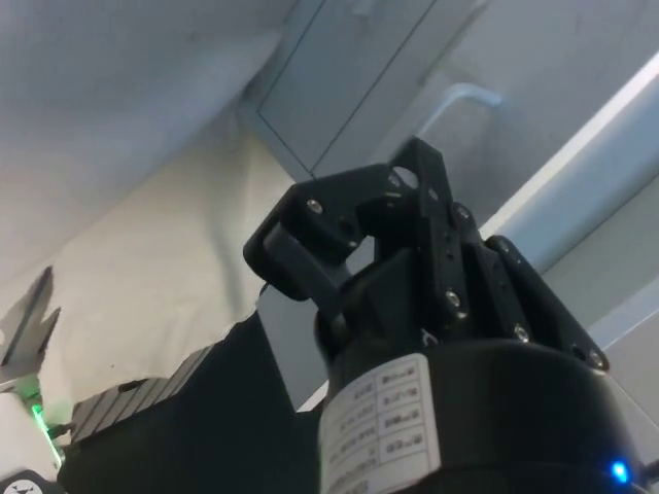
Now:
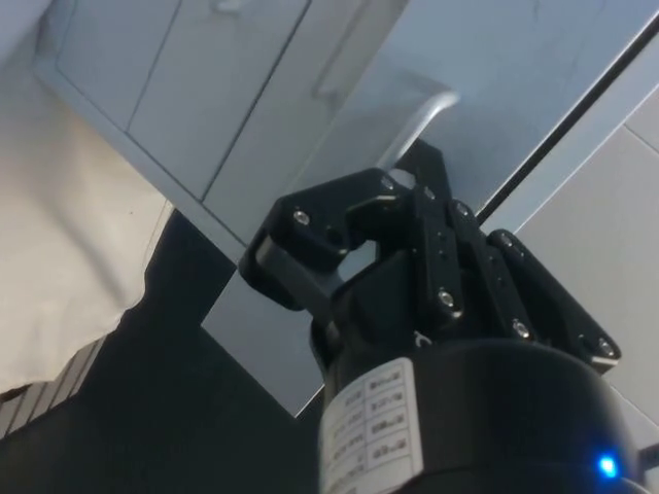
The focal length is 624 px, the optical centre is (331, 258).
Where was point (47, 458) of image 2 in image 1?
[146, 450]
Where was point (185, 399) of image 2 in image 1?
[271, 414]
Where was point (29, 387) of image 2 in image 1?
[145, 381]
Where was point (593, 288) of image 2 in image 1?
out of view
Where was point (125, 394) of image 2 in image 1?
[219, 401]
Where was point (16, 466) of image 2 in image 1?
[119, 453]
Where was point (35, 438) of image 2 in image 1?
[138, 430]
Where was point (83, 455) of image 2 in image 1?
[177, 452]
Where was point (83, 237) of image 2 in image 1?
[227, 252]
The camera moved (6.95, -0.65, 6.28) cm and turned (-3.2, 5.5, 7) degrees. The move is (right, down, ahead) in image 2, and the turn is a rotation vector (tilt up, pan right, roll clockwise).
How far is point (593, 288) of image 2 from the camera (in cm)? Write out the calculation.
Same point in image 1: out of view, so can't triangulate
Depth ≈ 118.3 cm
